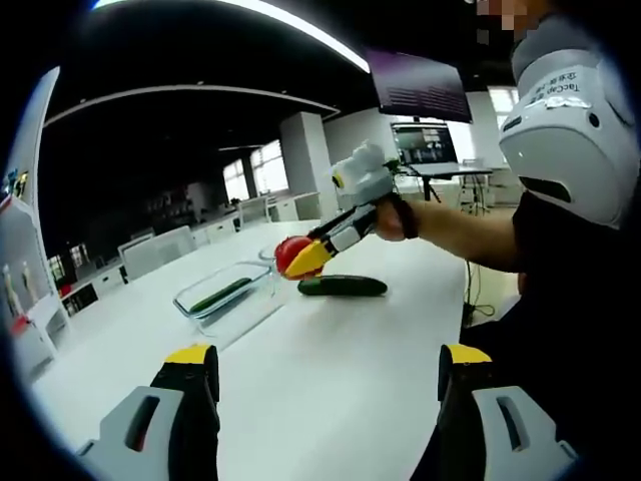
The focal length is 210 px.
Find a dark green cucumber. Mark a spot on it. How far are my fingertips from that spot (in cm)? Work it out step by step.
Where the fingertips would meet: at (322, 323), depth: about 12.4 cm
Dark green cucumber: at (342, 286), depth: about 34.6 cm
Forward = object depth - fingertip depth = 34.6 - 12.4 = 22.2 cm
Right of the fingertips: about 2.8 cm
Down from the fingertips: about 2.2 cm
Distance = sqrt(forward^2 + right^2 + down^2) = sqrt(22.2^2 + 2.8^2 + 2.2^2) = 22.5 cm
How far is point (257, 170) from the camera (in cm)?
476.2
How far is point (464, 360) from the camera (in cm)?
7.2
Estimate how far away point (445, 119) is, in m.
0.756
